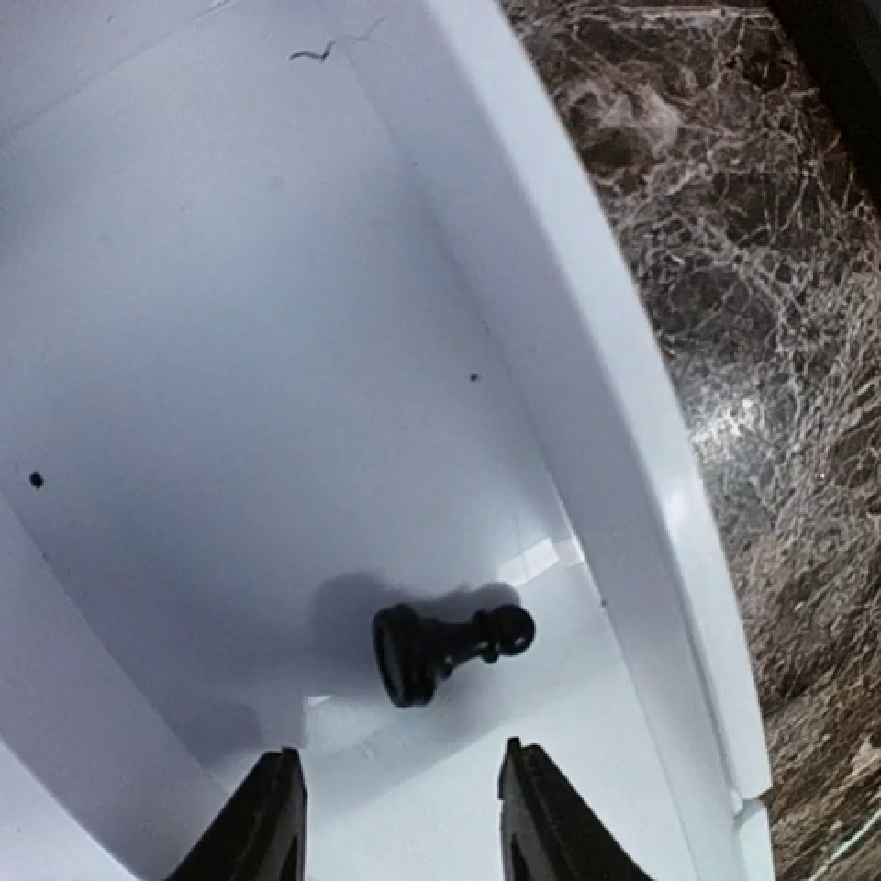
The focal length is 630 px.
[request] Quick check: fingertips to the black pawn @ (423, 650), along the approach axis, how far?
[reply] Approx. 0.008 meters.
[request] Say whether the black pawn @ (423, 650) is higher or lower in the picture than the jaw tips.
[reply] Higher.
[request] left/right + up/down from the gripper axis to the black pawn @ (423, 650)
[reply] 0.003 meters to the right; 0.022 meters up.
